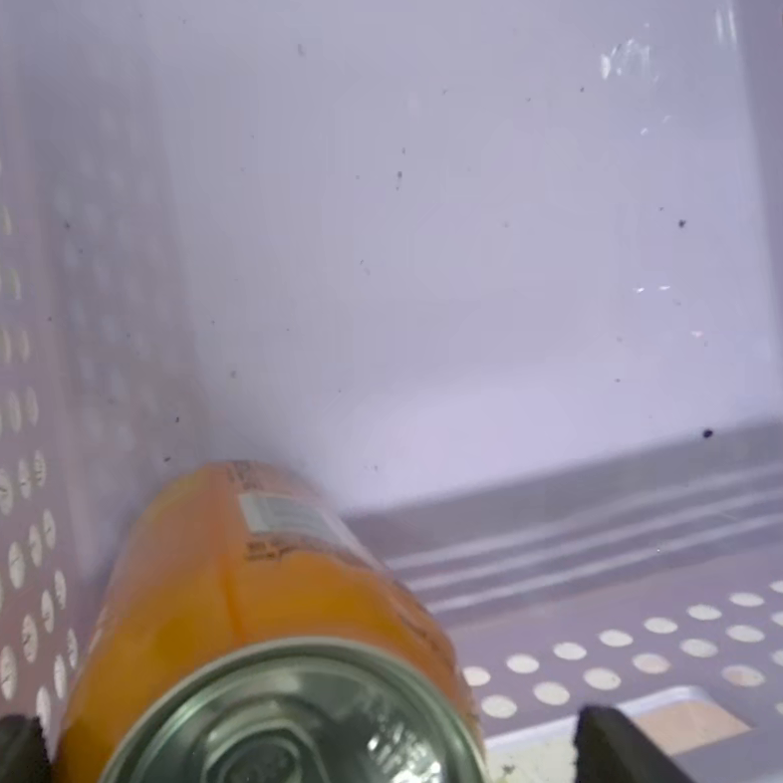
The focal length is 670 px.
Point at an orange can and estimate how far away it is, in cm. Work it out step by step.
Location: (272, 782)
Edge pixels: (65, 721), (477, 722)
Size in pixels = sqrt((477 - 65)**2 + (722 - 721)**2) = 412 px
Physical size ~ 5.5 cm
Depth = focal length * physical size / size in pixels = 670 * 5.5 / 412 = 8.9 cm
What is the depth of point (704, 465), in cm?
22.5
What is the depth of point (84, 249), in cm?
19.1
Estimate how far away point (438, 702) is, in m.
0.090
